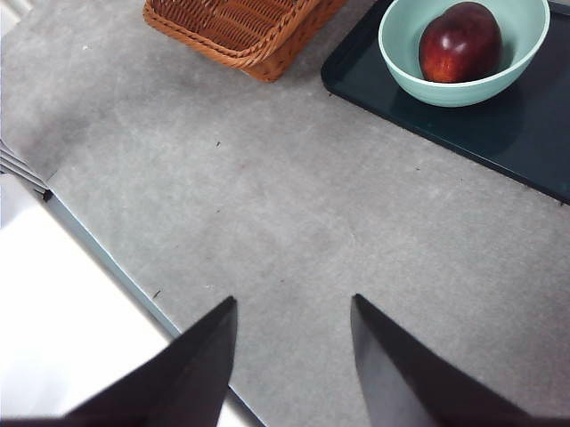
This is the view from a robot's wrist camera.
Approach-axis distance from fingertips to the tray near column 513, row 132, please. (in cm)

Close to 21.2 cm.

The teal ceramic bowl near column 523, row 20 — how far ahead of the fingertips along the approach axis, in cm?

Around 23.8 cm to go.

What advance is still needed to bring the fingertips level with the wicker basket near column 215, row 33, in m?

Estimated 0.409 m.

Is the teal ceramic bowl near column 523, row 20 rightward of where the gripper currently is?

yes

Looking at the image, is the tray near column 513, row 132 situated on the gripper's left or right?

Hmm, right.

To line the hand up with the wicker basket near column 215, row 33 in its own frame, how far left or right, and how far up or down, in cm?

The gripper should go 8.9 cm left and 9.7 cm up.

